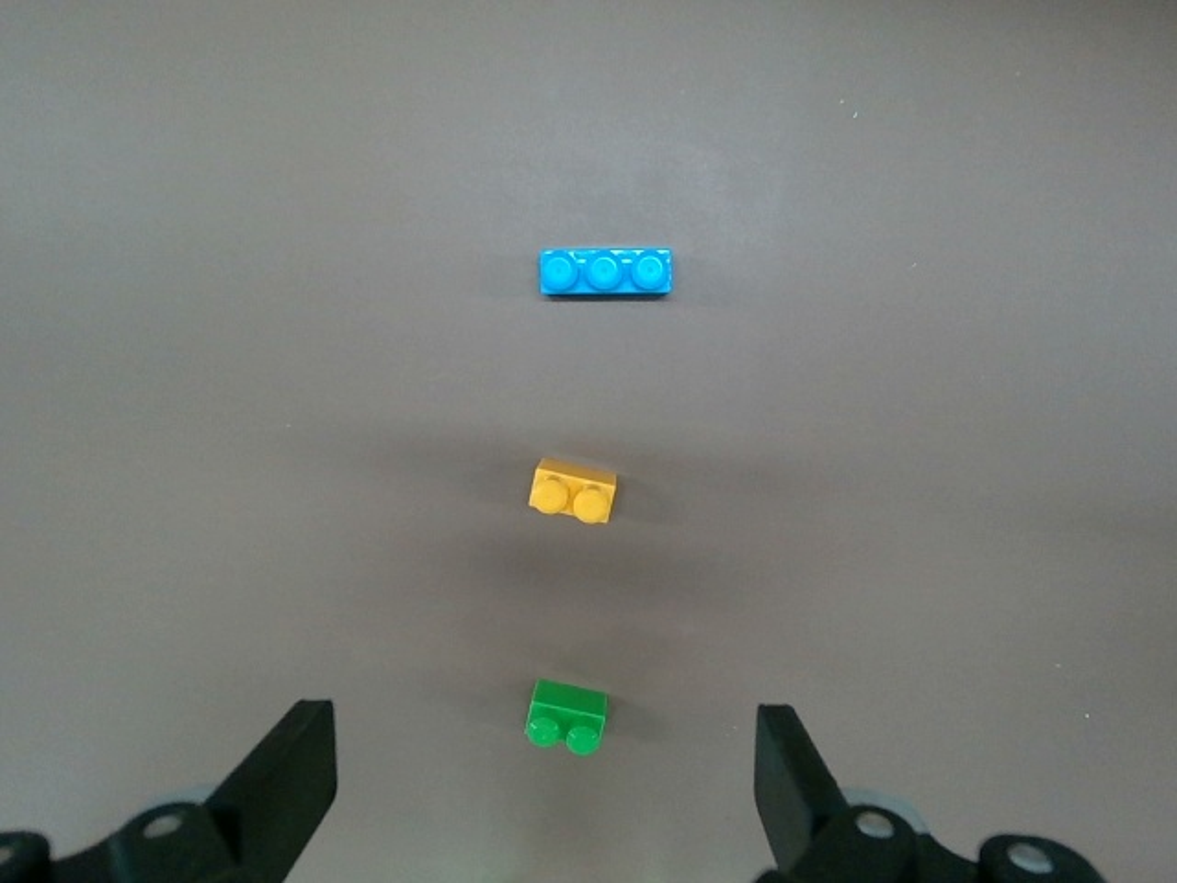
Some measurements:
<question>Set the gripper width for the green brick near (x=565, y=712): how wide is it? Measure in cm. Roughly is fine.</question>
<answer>6 cm.</answer>
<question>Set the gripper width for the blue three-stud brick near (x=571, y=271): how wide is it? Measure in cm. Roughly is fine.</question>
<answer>3 cm.</answer>
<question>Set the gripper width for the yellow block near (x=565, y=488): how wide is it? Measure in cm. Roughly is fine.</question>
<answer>4 cm.</answer>
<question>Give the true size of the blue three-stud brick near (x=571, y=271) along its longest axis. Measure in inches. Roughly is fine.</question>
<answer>4 in.</answer>
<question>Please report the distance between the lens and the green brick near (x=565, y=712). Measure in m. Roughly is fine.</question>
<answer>0.58 m.</answer>
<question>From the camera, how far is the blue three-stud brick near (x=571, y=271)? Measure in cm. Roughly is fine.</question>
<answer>50 cm.</answer>
